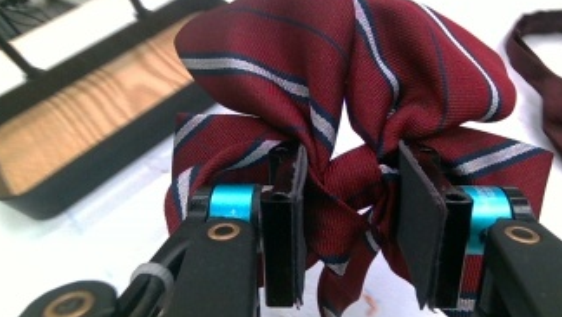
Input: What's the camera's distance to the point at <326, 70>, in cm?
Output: ~9 cm
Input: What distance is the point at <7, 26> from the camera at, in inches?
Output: ~56 in
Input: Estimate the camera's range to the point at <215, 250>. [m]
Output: ~0.07 m
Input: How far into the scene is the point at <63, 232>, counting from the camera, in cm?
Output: ~24 cm
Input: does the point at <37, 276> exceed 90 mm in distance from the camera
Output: Yes
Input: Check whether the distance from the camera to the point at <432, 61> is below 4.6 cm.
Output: No
